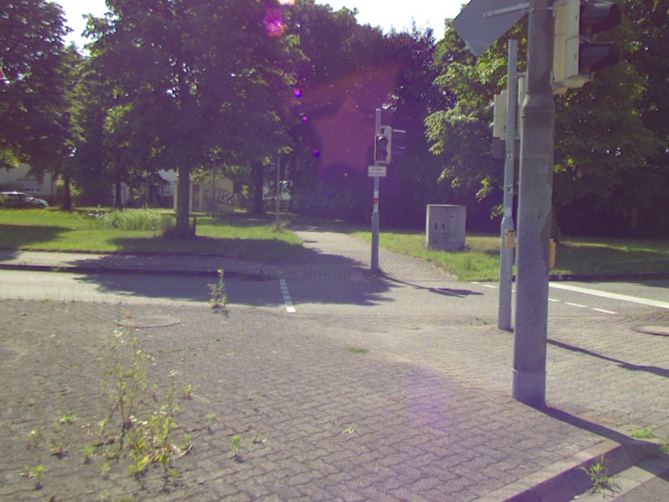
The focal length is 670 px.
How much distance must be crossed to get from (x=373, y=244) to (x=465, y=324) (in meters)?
12.8

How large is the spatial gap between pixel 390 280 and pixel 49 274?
7223 millimetres

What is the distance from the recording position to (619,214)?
31.1 meters

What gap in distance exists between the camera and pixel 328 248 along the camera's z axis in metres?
19.4

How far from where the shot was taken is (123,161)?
21624mm

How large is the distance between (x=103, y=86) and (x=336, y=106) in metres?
16.9

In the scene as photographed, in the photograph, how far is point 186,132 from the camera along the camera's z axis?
2086 centimetres

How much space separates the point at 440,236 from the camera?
784 inches

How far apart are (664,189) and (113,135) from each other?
20.8 meters

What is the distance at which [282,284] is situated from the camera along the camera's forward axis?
1313cm

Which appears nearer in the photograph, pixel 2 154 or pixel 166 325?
pixel 166 325

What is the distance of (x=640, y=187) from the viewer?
2648cm

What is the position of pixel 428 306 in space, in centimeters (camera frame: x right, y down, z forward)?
(145, 81, 1048)

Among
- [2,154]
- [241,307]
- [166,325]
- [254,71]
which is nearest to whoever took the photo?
[166,325]

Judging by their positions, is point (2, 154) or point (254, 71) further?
point (2, 154)

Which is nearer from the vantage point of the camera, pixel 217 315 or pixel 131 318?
pixel 131 318

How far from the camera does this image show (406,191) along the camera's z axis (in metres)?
42.1

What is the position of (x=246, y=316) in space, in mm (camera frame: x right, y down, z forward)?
(-1116, 809, 8668)

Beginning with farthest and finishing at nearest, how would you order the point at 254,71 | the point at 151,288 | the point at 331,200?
the point at 331,200 → the point at 254,71 → the point at 151,288

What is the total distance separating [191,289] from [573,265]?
8942mm

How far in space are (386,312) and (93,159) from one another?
36.2 m

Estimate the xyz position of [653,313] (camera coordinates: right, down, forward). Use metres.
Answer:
(4.48, 0.84, 9.51)

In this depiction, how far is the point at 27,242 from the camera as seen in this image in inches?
735
